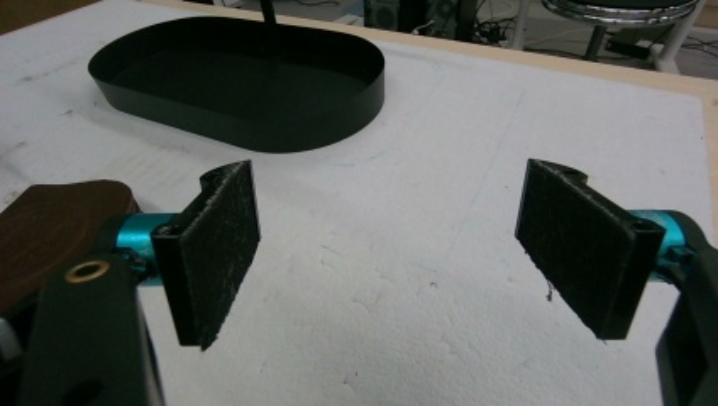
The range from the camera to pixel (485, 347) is 0.163 metres.
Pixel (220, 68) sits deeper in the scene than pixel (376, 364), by 0.220 metres.
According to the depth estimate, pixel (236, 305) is 0.187 metres from the camera.
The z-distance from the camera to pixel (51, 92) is 0.374 metres.
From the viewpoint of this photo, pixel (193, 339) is 0.075 metres away.
